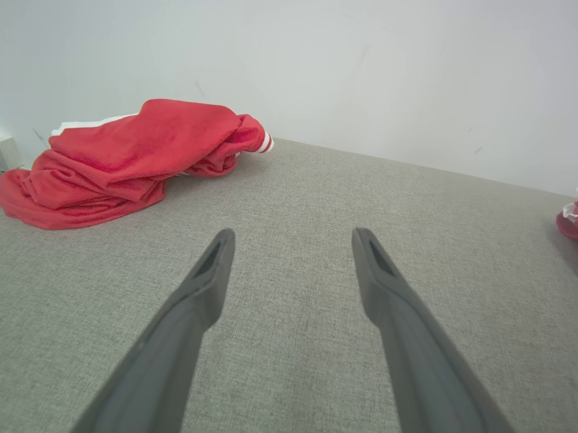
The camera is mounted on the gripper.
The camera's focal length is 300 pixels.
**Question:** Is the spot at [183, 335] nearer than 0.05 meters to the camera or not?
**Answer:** no

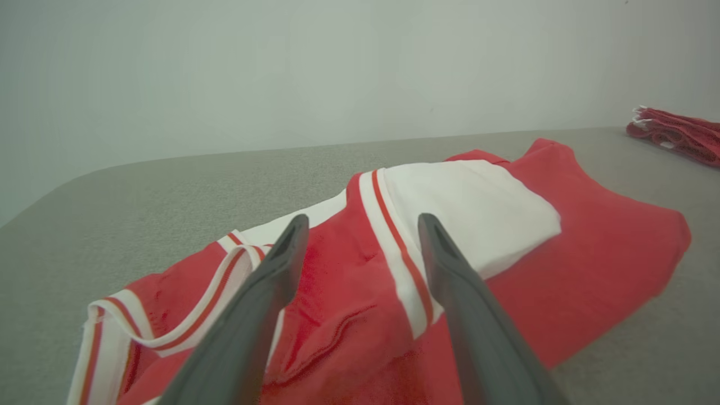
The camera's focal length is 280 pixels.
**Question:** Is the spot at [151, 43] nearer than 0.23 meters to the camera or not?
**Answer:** no

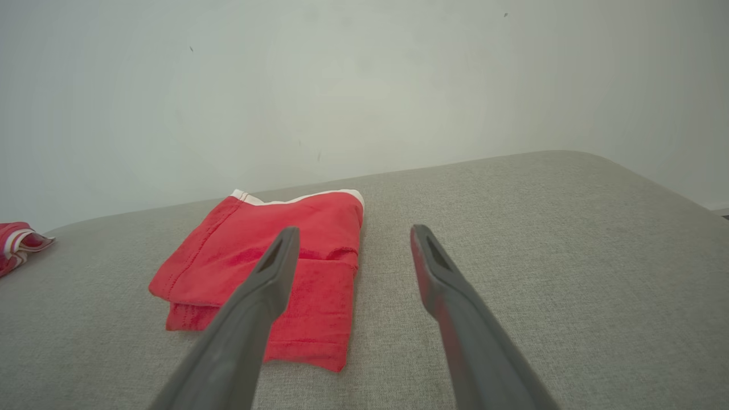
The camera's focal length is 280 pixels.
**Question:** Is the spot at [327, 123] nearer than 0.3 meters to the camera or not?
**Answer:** no

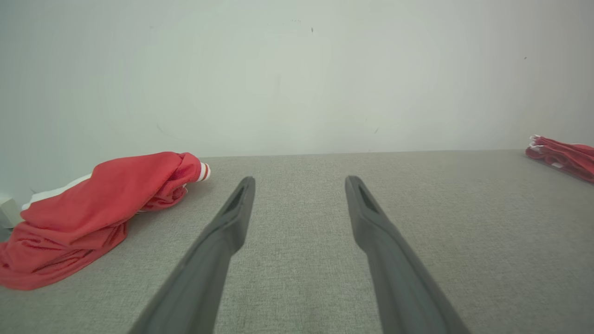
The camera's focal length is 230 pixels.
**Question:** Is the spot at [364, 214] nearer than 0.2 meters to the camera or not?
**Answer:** yes

